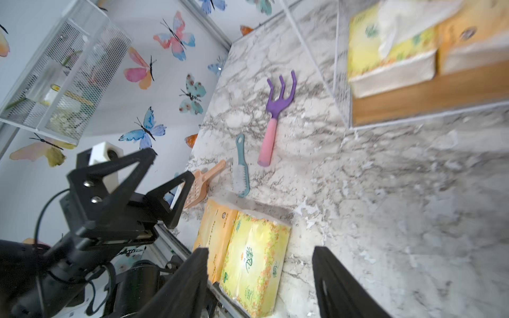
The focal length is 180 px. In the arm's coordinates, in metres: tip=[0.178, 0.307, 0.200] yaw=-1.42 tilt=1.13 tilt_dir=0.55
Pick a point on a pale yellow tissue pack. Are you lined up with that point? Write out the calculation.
Pale yellow tissue pack: at (260, 234)
Where the gripper would land, going straight down: (355, 264)
Offset right in the picture ≈ -0.111 m
Offset up in the picture ≈ 0.036 m
Picture right, in the arm's axes = (cos(yaw), sin(yaw)) = (cos(-1.42), sin(-1.42)) = (0.150, -0.989)
Picture up, in the arm's axes = (-sin(yaw), cos(yaw)) = (0.989, 0.150)
Move = offset right × picture right + offset up × picture up = -0.111 × (0.150, -0.989) + 0.036 × (0.989, 0.150) = (0.019, 0.115) m
Goal = tip + move = (0.178, 0.307) + (0.019, 0.115) = (0.197, 0.422) m
Length of the move = √(0.019² + 0.115²) = 0.117 m
Lined up (within 0.02 m)? 0.117 ≥ 0.02, so no
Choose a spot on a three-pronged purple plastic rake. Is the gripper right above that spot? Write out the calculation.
Three-pronged purple plastic rake: at (278, 105)
Where the gripper would land, going straight down: (355, 264)
Offset right in the picture ≈ -0.084 m
Offset up in the picture ≈ 0.297 m
Picture right, in the arm's axes = (cos(yaw), sin(yaw)) = (cos(-1.42), sin(-1.42)) = (0.150, -0.989)
Picture up, in the arm's axes = (-sin(yaw), cos(yaw)) = (0.989, 0.150)
Move = offset right × picture right + offset up × picture up = -0.084 × (0.150, -0.989) + 0.297 × (0.989, 0.150) = (0.281, 0.128) m
Goal = tip + move = (0.178, 0.307) + (0.281, 0.128) = (0.459, 0.435) m
Length of the move = √(0.281² + 0.128²) = 0.309 m
Lined up (within 0.02 m)? 0.309 ≥ 0.02, so no
